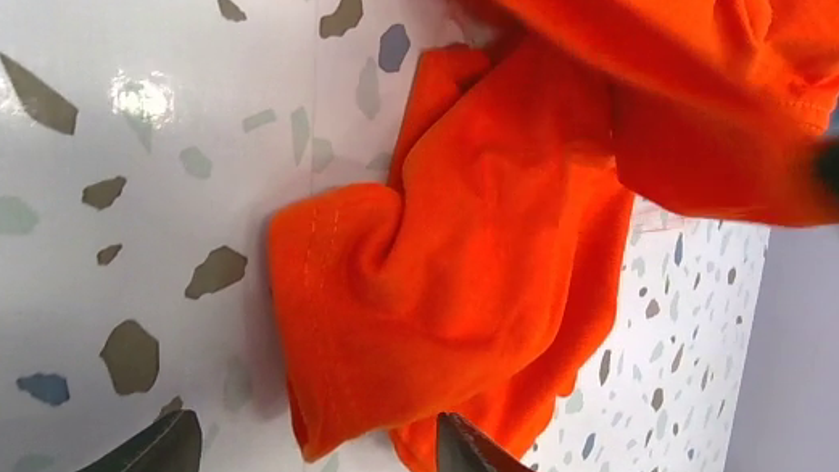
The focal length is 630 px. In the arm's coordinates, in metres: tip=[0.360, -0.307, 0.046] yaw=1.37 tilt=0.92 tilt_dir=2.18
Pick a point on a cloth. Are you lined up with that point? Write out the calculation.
Cloth: at (667, 66)
Spot straight below the gripper: (232, 386)
Error right in the image ≈ 0.087 m
Error up in the image ≈ 0.085 m
Image right, in the arm's axes = (cos(yaw), sin(yaw)) = (cos(1.37), sin(1.37)) = (0.199, 0.980)
Image up, in the arm's axes = (-sin(yaw), cos(yaw)) = (-0.980, 0.199)
Move = error right × image right + error up × image up = 0.087 × (0.199, 0.980) + 0.085 × (-0.980, 0.199) = (-0.066, 0.102) m
Target = tip + move = (0.360, -0.307) + (-0.066, 0.102) = (0.294, -0.205) m
Length of the move = √((-0.066)² + 0.102²) = 0.121 m
Lined up (within 0.02 m)? 0.121 ≥ 0.02, so no
